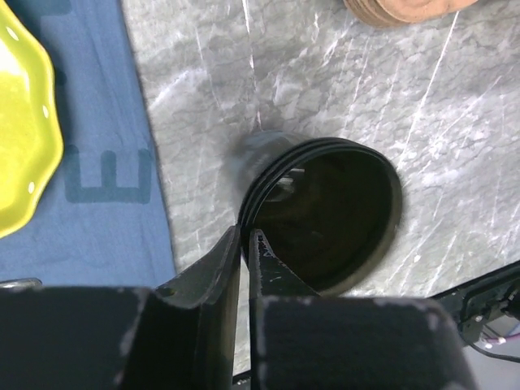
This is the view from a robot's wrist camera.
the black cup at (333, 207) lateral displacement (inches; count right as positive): +2.0
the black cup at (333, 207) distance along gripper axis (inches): 1.6
